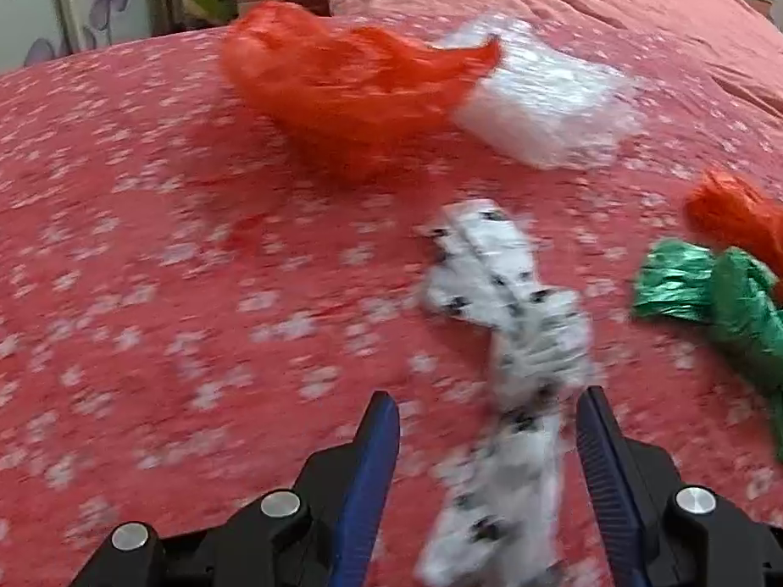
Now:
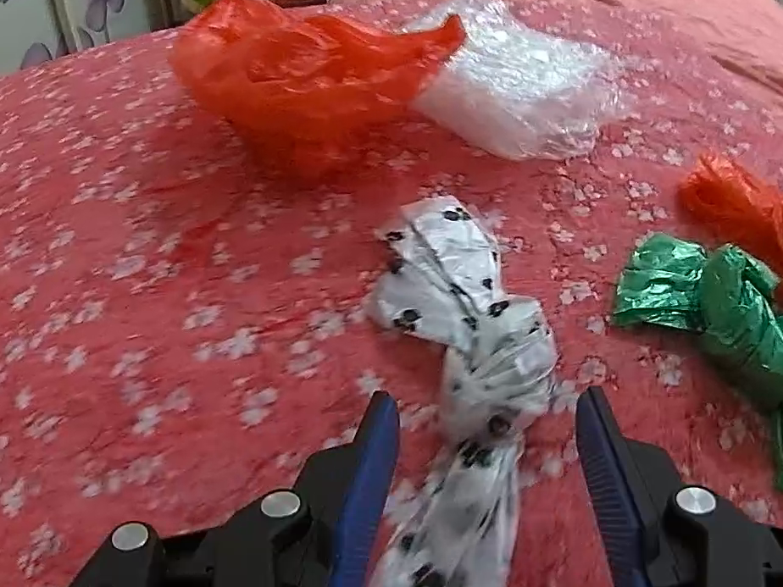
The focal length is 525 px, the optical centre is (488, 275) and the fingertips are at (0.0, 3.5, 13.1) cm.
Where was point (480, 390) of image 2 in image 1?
[528, 364]
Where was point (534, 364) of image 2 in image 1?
[574, 343]
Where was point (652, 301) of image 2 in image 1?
[666, 296]
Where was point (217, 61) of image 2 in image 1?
[270, 64]
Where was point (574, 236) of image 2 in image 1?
[596, 238]
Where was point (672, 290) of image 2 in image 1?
[684, 287]
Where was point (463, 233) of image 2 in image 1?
[502, 232]
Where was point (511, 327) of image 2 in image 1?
[552, 311]
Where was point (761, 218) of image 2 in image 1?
[760, 226]
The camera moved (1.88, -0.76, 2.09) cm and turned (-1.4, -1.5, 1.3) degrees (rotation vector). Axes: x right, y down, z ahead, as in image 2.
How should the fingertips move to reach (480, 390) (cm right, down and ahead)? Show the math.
Same point in image 1: (528, 364)
Lens distortion: small
With the camera's turn undone = (528, 364) rotated by (1.4, 1.5, -1.3) degrees = (544, 350)
Disparity in x = 544 - 480 = 64 px
Pixels from centre = 544 - 488 = 56 px
Depth = (focal length × move right - pixels from centre × move ahead) / disparity = (525 × 1.88 - 56 × 2.09) / 64 = (987 - 117.04) / 64 = 869.96 / 64 = 13.6 cm
Right of the camera = (x - centre x) × depth / focal length = (480 - 488) × 13.6 / 525 = -0.2 cm
Down from the camera = (y - centre y) × depth / focal length = (390 - 275) × 13.6 / 525 = 3.0 cm
Offset = (right, down, depth) - fingertips = (-0.2, 3.0, 13.6) - (0.0, 3.5, 13.1) = (-0.2, -0.5, 0.5) cm
Would the fingertips close on that exact spot? maybe
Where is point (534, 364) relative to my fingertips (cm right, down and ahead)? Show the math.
Same point in image 1: (574, 343)
Lens distortion: small
With the camera's turn undone = (574, 343) rotated by (1.4, 1.5, -1.3) degrees = (589, 328)
Disparity in x = 589 - 534 = 55 px
Pixels from centre = 589 - 488 = 101 px
Depth = (focal length × move right - pixels from centre × move ahead) / disparity = (525 × 1.88 - 101 × 2.09) / 55 = (987 - 211.09) / 55 = 775.91 / 55 = 14.1 cm
Right of the camera = (x - centre x) × depth / focal length = (534 - 488) × 14.1 / 525 = 1.2 cm
Down from the camera = (y - centre y) × depth / focal length = (364 - 275) × 14.1 / 525 = 2.4 cm
Offset = (right, down, depth) - fingertips = (1.2, 2.4, 14.1) - (0.0, 3.5, 13.1) = (1.2, -1.1, 1.0) cm
Would the fingertips close on that exact spot? maybe
